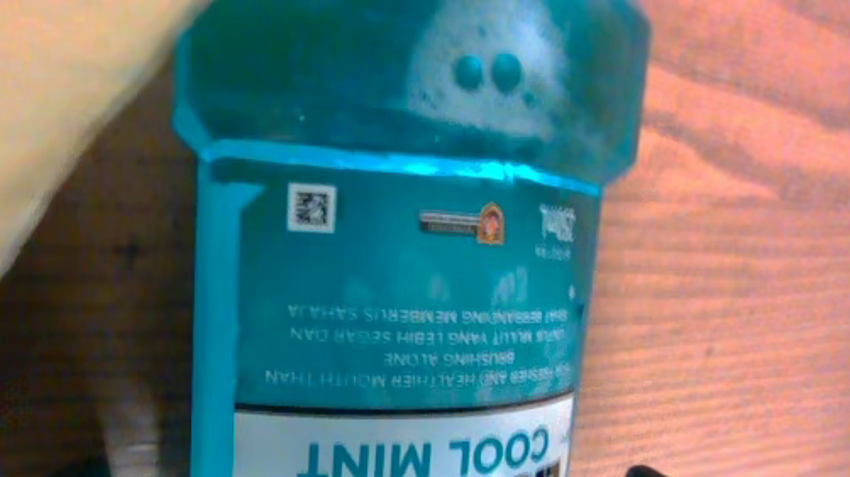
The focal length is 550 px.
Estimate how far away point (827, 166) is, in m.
0.150
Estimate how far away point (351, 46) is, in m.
0.065
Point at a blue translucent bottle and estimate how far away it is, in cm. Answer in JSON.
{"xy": [408, 129], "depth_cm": 6.8}
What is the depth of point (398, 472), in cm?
7.4
